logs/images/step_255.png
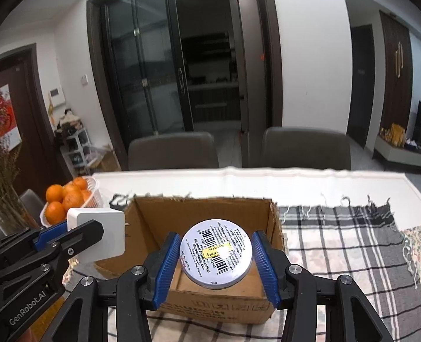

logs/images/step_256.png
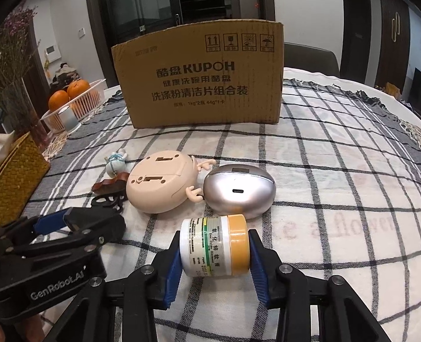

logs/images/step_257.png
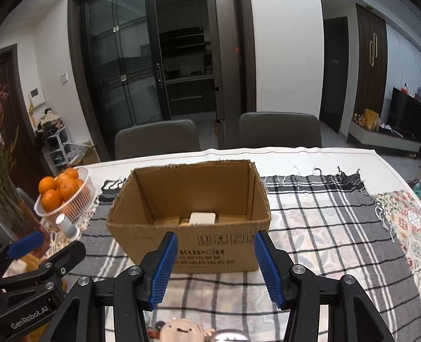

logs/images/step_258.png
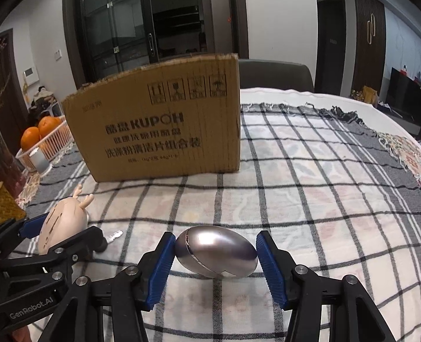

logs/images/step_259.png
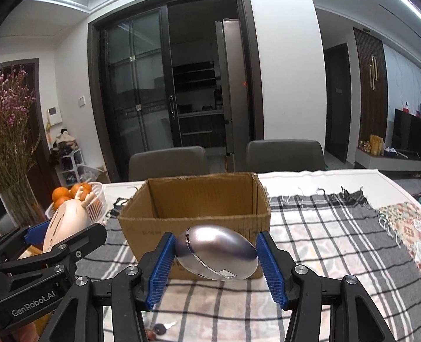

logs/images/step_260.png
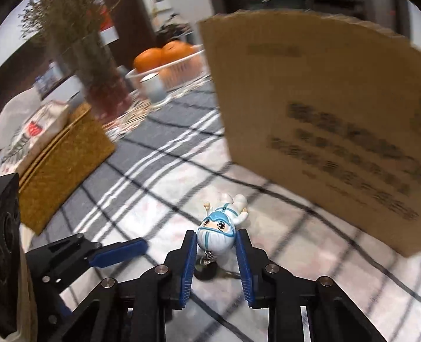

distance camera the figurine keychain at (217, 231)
Its depth is about 10.6cm.
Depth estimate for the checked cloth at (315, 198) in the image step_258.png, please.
Around 20.1cm.
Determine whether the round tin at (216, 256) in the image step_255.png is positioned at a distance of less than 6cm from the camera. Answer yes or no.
no
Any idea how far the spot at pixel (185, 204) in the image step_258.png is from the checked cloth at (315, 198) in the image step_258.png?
About 16.5cm apart.
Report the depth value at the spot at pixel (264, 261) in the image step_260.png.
About 8.0cm.
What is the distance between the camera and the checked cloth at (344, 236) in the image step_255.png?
The camera is 31.2cm from the checked cloth at (344, 236) in the image step_255.png.
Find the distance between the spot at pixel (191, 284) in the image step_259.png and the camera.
28.6cm from the camera.
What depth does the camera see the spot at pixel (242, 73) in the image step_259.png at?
146.7cm, roughly.
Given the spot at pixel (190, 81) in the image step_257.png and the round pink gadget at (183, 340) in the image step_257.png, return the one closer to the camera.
The round pink gadget at (183, 340) in the image step_257.png is nearer the lens.
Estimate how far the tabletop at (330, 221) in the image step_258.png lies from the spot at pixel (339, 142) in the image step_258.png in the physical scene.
The distance is about 21.1cm.
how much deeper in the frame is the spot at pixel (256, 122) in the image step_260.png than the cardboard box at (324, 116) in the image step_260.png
Roughly 4.6cm.
